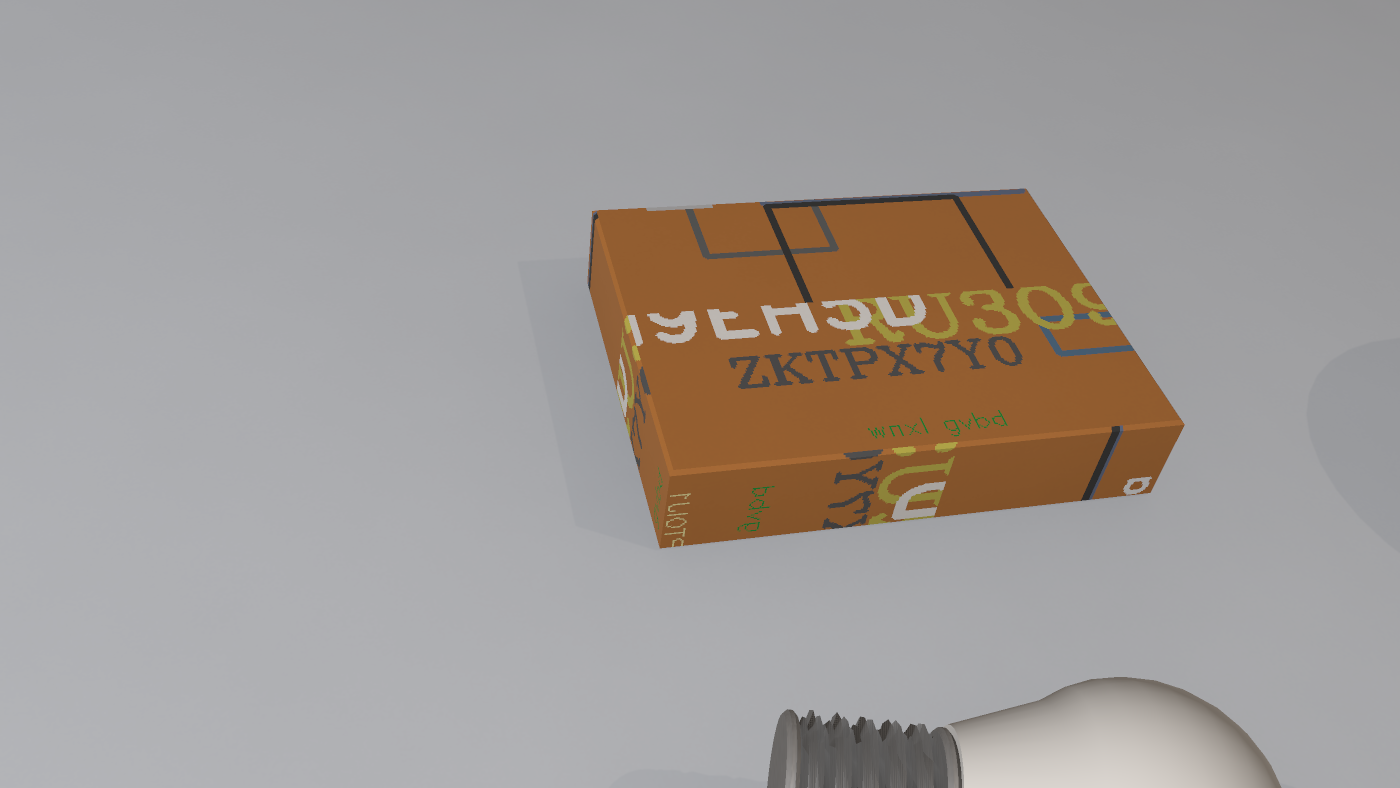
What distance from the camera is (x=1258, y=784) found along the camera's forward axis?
19.5cm

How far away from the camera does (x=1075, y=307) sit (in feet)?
0.999

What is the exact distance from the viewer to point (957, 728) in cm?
20.8

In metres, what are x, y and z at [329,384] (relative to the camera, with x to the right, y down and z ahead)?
(-0.080, -0.002, 0.293)

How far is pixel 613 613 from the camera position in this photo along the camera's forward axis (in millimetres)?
258

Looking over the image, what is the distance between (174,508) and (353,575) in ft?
0.128

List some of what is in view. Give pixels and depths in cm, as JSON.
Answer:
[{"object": "box", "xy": [865, 364], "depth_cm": 28.3}]

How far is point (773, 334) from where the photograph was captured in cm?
28.6

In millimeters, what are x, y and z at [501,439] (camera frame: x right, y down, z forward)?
(-42, 10, 287)

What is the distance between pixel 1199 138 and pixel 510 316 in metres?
0.223

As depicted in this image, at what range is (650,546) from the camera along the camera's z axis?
0.888 feet

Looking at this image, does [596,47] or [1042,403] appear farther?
[596,47]

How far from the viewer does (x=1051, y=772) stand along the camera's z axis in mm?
196

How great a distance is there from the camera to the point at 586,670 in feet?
0.814

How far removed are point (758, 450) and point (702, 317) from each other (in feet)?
0.129

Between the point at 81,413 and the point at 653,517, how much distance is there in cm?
12.0

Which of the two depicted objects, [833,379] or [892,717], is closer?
[892,717]

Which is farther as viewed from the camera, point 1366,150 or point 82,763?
point 1366,150
